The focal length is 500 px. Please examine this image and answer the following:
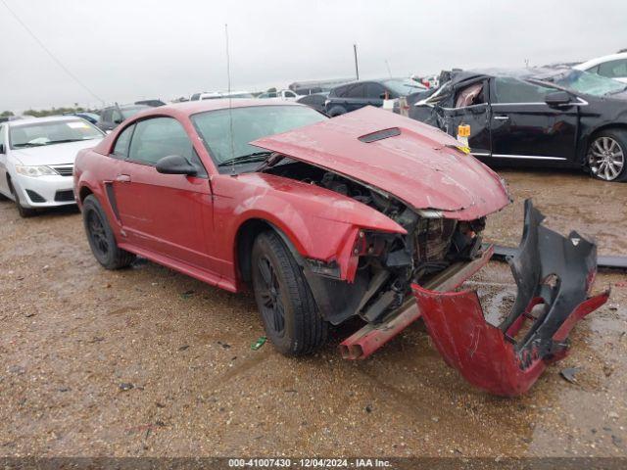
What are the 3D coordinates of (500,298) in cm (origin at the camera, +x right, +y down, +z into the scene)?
(137, 46, 370)

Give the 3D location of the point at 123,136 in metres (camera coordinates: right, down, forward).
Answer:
(-1.72, -0.89, 4.56)

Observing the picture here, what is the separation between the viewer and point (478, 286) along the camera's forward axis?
12.9ft

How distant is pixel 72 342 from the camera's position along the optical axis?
3607mm

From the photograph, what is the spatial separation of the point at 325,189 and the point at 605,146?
202 inches

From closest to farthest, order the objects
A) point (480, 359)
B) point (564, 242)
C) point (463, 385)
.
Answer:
point (480, 359) < point (463, 385) < point (564, 242)

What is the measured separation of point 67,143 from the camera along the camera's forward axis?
8289 millimetres

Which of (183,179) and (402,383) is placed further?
(183,179)

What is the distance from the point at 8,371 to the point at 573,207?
559 cm

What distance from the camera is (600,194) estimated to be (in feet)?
19.7

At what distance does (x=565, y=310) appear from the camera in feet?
9.71

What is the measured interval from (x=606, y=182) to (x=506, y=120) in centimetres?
157

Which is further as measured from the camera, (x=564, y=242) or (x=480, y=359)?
(x=564, y=242)

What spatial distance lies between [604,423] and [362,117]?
7.88 ft

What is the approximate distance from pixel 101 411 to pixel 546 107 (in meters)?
6.40

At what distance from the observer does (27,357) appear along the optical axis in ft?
11.3

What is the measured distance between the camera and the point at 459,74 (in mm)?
7941

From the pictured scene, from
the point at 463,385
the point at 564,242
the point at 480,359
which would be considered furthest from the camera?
the point at 564,242

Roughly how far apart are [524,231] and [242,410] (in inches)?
80.1

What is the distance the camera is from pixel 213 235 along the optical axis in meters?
3.37

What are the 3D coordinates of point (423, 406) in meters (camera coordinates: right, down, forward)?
(0.56, 0.88, 2.57)

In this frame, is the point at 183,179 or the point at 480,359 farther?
the point at 183,179

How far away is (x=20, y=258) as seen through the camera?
19.1ft
